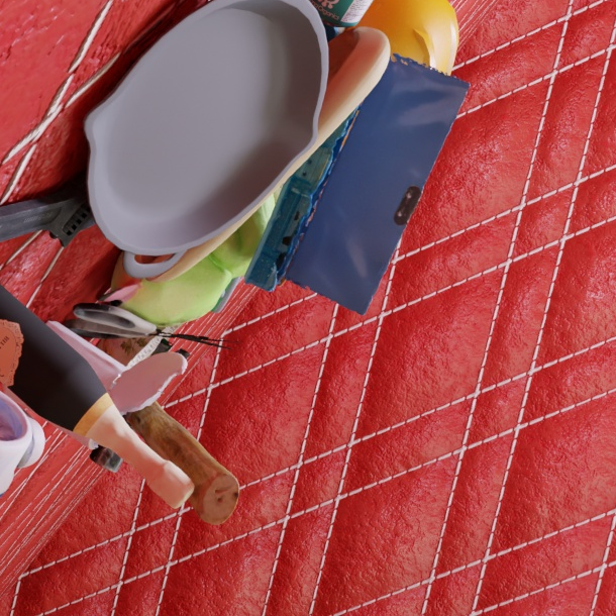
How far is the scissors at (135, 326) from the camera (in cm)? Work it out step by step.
Edges: (68, 328), (221, 339)
Physical size parallel to the image plane ≈ 14.2 cm
Size in pixels = √((221 − 68)² + (339 − 328)²) = 153 px
Focal length ≈ 930 px
Distance from the camera = focal length × physical size ÷ size in pixels = 930 × 14.2 ÷ 153 = 86.3 cm
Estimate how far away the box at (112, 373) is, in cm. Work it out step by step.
Edges: (44, 324), (186, 361)
Physical size parallel to the image plane ≈ 12.0 cm
Size in pixels = √((186 − 44)² + (361 − 324)²) = 147 px
Distance from the camera = focal length × physical size ÷ size in pixels = 930 × 12.0 ÷ 147 = 75.9 cm
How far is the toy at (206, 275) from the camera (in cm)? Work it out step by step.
Edges: (122, 305), (274, 209)
Physical size parallel to the image plane ≈ 17.1 cm
Size in pixels = √((274 − 122)² + (305 − 209)²) = 180 px
Distance from the camera = focal length × physical size ÷ size in pixels = 930 × 17.1 ÷ 180 = 88.4 cm
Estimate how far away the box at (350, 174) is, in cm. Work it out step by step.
Edges: (414, 62), (305, 288)
Physical size parallel to the image plane ≈ 21.5 cm
Size in pixels = √((414 − 305)² + (288 − 62)²) = 251 px
Distance from the camera = focal length × physical size ÷ size in pixels = 930 × 21.5 ÷ 251 = 79.7 cm
